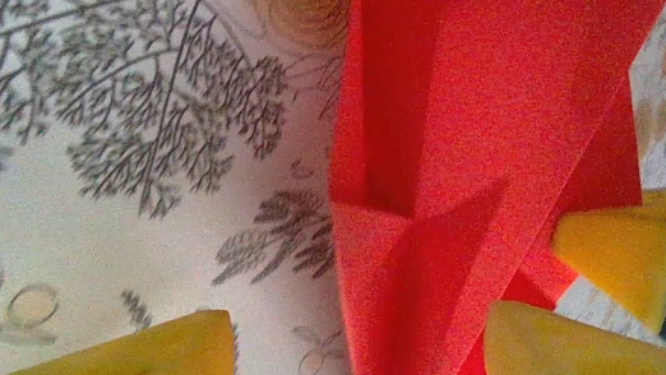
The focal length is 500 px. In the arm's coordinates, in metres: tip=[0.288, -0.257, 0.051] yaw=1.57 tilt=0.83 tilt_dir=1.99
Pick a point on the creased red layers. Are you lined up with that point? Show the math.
Creased red layers: pixel (486, 96)
Spot straight below the gripper: (254, 277)
Offset right in the picture ≈ 0.045 m
Offset up in the picture ≈ 0.042 m
Picture right, in the arm's axes = (cos(yaw), sin(yaw)) = (cos(1.57), sin(1.57)) = (0.001, 1.000)
Picture up, in the arm's axes = (-sin(yaw), cos(yaw)) = (-1.000, 0.001)
Move = offset right × picture right + offset up × picture up = 0.045 × (0.001, 1.000) + 0.042 × (-1.000, 0.001) = (-0.042, 0.045) m
New position = tip + move = (0.288, -0.257) + (-0.042, 0.045) = (0.246, -0.212) m
Distance to move = √((-0.042)² + 0.045²) = 0.062 m
Lined up (within 0.02 m)? 0.062 ≥ 0.02, so no
